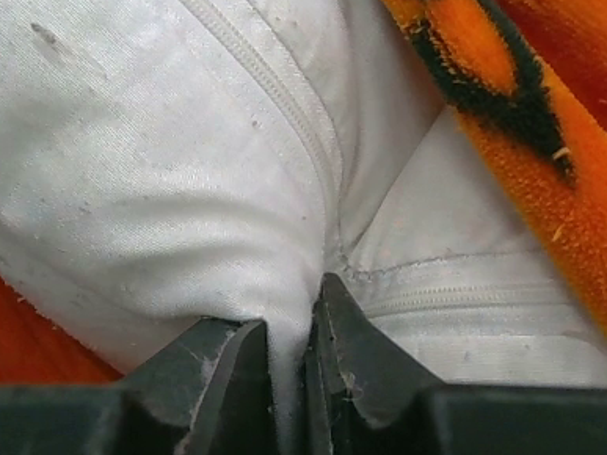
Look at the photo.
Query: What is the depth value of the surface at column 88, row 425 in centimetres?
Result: Somewhere near 3.4 centimeters.
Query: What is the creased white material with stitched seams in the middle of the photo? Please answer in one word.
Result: Fabric
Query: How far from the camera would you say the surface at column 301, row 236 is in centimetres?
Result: 13.2 centimeters from the camera.
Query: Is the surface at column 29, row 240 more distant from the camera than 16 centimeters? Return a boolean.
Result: false
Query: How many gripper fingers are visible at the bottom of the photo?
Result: Two gripper fingers are visible.
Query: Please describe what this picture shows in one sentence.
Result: The picture shows a dark robotic gripper pinching a creased white cloth item with stitched seams, with fuzzy orange material bearing a dark marking at the upper right and more orange-red material at the left.
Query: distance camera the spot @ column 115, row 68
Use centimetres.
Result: Somewhere near 12.1 centimeters.
